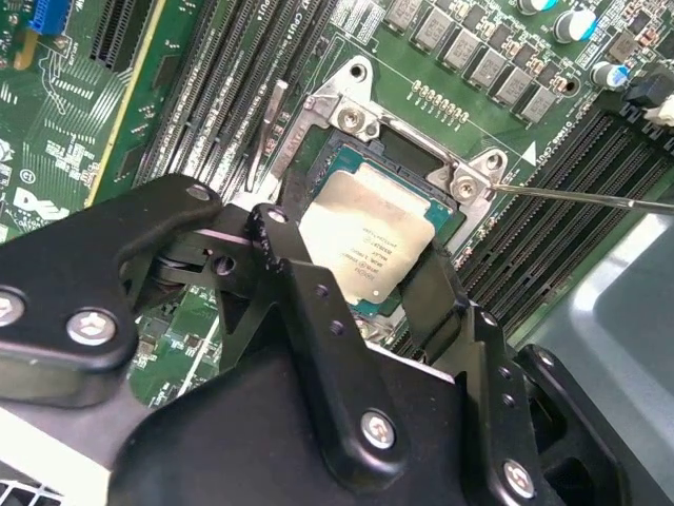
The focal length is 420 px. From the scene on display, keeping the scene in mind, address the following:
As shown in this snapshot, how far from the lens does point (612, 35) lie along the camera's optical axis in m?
0.130

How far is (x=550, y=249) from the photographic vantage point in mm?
161

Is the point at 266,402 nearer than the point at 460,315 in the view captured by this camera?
Yes

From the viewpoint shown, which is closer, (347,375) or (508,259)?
(347,375)

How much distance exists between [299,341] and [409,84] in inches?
3.82

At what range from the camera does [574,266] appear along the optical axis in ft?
0.543

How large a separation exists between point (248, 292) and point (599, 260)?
14.2 centimetres

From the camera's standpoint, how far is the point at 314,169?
0.145 metres

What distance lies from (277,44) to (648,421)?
6.39 inches

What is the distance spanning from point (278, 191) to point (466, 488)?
0.110m

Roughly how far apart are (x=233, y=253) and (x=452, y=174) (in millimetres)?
84

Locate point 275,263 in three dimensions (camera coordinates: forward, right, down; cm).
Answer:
(9.4, -1.4, 0.3)

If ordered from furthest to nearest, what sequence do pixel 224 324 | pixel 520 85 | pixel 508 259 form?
pixel 508 259 > pixel 520 85 > pixel 224 324

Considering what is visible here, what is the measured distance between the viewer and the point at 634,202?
100 mm

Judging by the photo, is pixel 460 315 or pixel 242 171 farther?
pixel 242 171

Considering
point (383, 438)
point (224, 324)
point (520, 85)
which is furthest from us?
point (520, 85)

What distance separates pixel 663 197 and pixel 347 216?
11.9 cm

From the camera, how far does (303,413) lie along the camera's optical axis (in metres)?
0.066

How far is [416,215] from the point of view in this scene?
0.477 feet

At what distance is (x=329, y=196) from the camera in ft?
0.464

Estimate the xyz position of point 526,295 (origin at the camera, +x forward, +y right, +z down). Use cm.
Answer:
(17.0, 7.8, 1.8)

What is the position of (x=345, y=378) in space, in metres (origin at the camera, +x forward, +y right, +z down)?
(0.067, 0.002, 0.021)

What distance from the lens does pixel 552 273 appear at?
0.545ft
